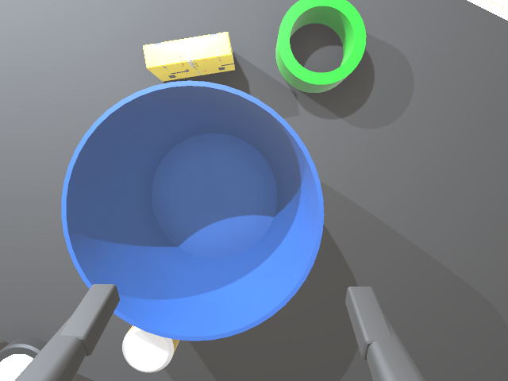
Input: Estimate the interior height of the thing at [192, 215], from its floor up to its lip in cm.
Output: approx. 15.1 cm
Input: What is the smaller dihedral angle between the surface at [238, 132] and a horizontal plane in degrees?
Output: approx. 71°
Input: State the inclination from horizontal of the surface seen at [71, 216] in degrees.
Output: approx. 89°
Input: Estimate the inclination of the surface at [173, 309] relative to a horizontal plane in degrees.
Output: approx. 85°
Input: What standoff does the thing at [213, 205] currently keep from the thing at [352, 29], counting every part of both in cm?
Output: approx. 7.5 cm
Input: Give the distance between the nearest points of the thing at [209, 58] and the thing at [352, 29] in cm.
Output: approx. 5.6 cm
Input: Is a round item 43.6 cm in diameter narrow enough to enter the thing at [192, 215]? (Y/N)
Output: N
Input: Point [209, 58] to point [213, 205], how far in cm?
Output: approx. 18.6 cm
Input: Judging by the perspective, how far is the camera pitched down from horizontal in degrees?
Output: approx. 85°
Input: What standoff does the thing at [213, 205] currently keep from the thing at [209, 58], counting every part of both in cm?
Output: approx. 5.4 cm
